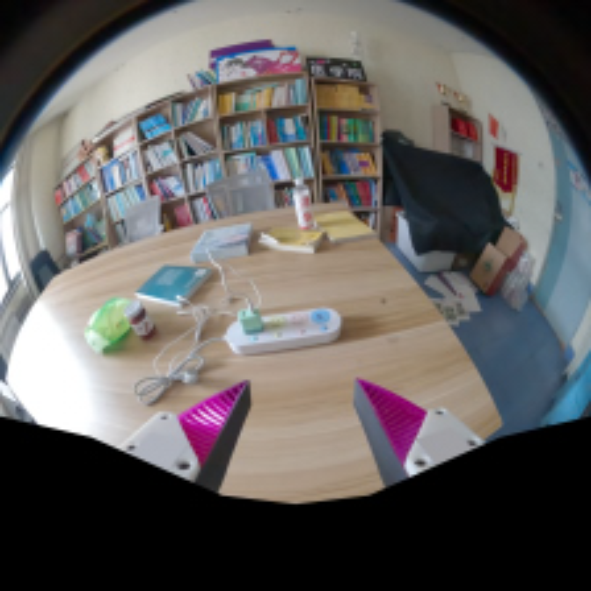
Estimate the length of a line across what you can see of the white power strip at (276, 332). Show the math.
Real span ≈ 22.7 cm
Edges: (225, 339), (340, 324)
Span in pixels = √((340 − 225)² + (339 − 324)²) = 116 px
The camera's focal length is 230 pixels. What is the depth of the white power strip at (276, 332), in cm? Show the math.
Depth = focal length × real span ÷ span in pixels = 230 × 22.7 ÷ 116 = 45.0 cm
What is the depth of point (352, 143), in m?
1.732
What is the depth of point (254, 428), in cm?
31.5
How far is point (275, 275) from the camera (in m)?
0.651
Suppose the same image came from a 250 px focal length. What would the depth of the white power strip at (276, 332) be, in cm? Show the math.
Depth = focal length × real span ÷ span in pixels = 250 × 22.7 ÷ 116 = 48.9 cm
